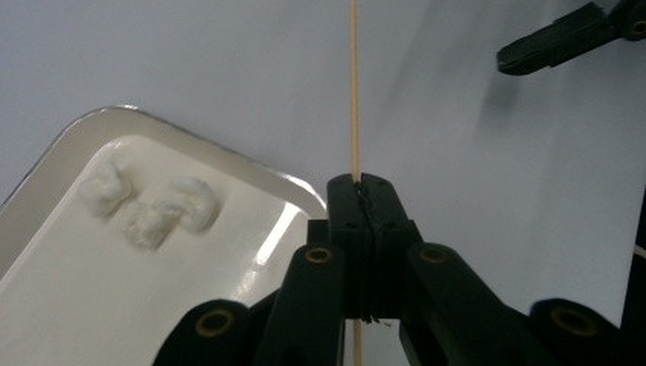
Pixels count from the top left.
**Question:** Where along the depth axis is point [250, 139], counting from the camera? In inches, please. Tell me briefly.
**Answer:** Measured from the camera, point [250, 139] is 7.2 in away.

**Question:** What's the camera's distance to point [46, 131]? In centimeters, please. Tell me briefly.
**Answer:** Point [46, 131] lies at roughly 18.6 cm from the camera.

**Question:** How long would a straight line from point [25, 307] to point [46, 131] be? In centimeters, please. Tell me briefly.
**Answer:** The distance of point [25, 307] from point [46, 131] is about 9.4 cm.

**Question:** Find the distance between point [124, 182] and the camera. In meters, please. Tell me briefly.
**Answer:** From where the picture was taken, point [124, 182] is about 0.163 m away.

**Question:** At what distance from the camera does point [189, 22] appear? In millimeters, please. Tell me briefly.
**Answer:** In camera coordinates, point [189, 22] has a depth of 209 mm.

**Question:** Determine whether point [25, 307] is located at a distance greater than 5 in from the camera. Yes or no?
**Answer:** yes

